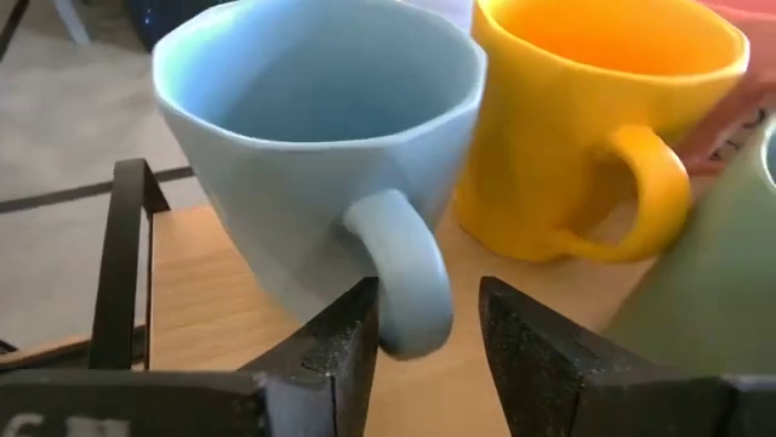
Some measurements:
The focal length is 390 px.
1. In a depth map from this camera where larger values mean farther, would the pink mug @ 712,143 have a smaller value than the green mug @ 694,321?
no
2. Assuming identical actual sizes, which would cover fewer pixels: the pink mug @ 712,143 or the green mug @ 694,321?
the pink mug
